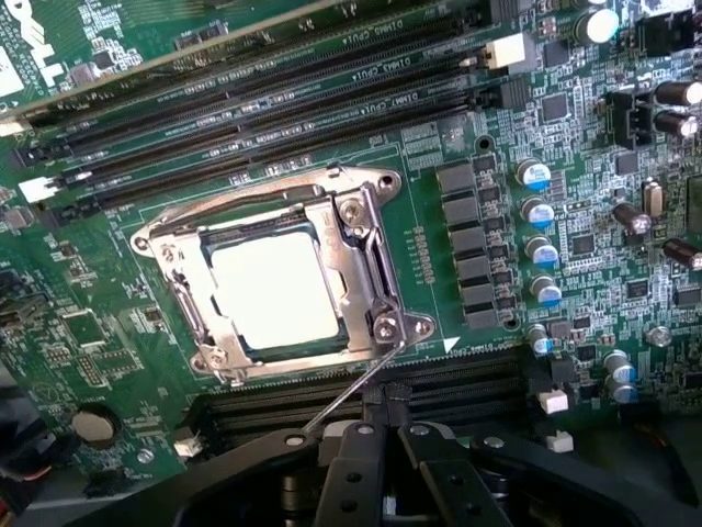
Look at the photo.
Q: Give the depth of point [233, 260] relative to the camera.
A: Around 15.2 centimeters.
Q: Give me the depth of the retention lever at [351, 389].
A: Around 17.6 centimeters.
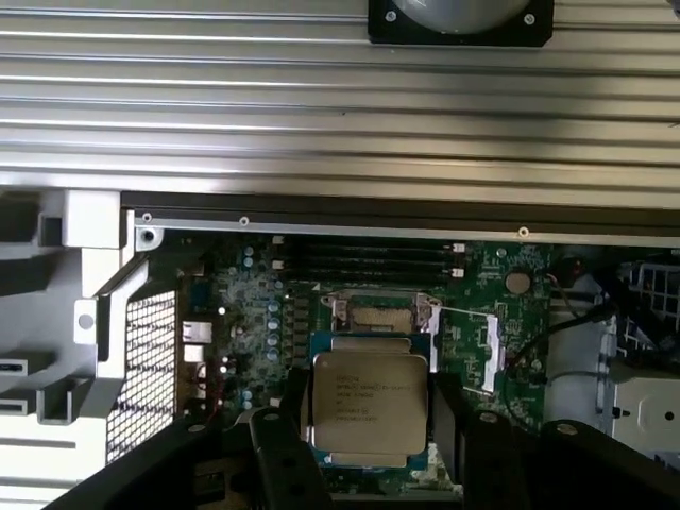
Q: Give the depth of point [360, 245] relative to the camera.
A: Around 35.6 centimeters.
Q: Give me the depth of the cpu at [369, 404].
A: Around 13.8 centimeters.
